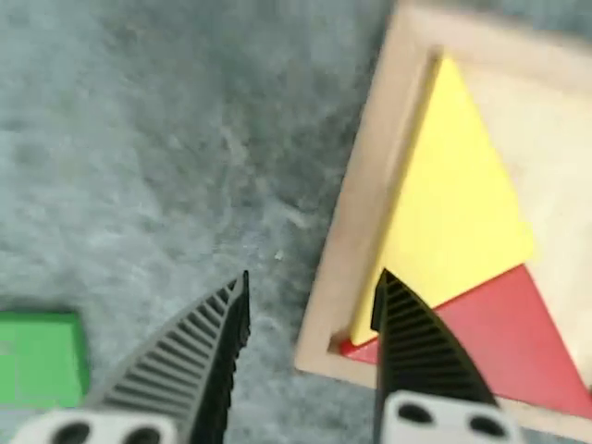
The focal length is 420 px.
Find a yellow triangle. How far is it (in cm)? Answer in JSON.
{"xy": [457, 231], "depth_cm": 14.1}
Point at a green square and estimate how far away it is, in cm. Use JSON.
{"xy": [43, 370], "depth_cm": 16.5}
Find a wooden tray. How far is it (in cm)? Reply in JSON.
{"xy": [529, 79], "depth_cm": 12.2}
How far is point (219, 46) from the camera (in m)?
0.12
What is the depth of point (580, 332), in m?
0.16
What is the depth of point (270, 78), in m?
0.12
